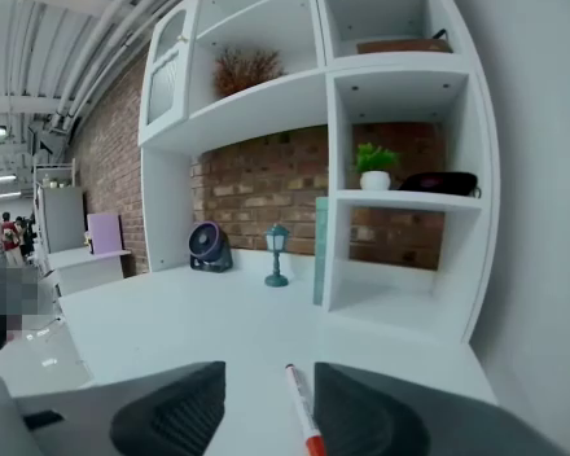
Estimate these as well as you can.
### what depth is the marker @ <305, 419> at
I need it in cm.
14.0 cm

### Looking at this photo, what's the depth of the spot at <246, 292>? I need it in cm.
51.4 cm

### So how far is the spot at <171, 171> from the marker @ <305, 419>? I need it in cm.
92.0 cm

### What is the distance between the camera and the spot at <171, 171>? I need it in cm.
76.7 cm

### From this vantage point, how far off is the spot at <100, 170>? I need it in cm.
153.5 cm

